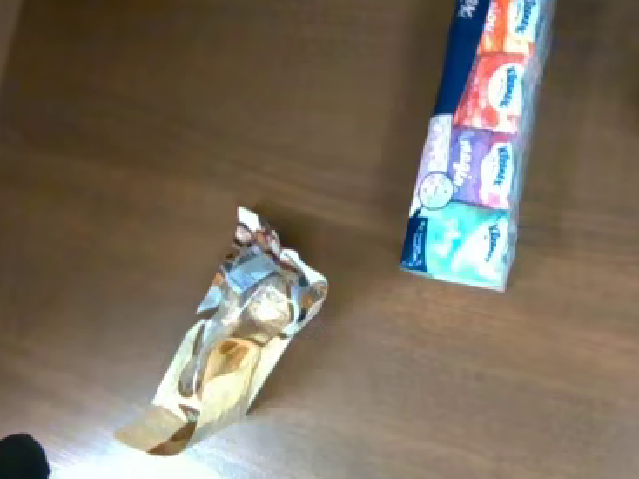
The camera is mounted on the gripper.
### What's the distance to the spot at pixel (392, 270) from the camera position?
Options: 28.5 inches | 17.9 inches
17.9 inches

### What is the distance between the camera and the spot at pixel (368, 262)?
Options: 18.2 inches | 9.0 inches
18.2 inches

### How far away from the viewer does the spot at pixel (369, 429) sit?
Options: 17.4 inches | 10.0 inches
17.4 inches

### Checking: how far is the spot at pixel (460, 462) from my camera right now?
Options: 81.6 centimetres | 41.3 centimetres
41.3 centimetres

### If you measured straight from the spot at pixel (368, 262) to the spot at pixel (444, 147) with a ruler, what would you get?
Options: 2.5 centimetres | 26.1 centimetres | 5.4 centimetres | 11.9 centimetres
11.9 centimetres

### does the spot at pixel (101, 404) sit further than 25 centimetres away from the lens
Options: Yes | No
Yes

